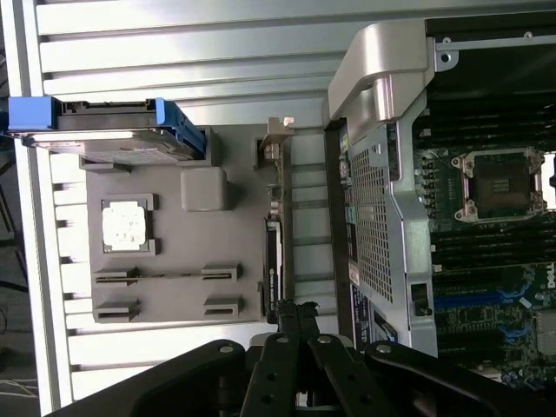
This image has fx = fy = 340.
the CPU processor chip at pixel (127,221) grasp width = 1.9 inches
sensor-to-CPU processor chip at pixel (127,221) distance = 13.7 inches
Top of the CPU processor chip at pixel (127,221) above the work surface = 0.9 inches
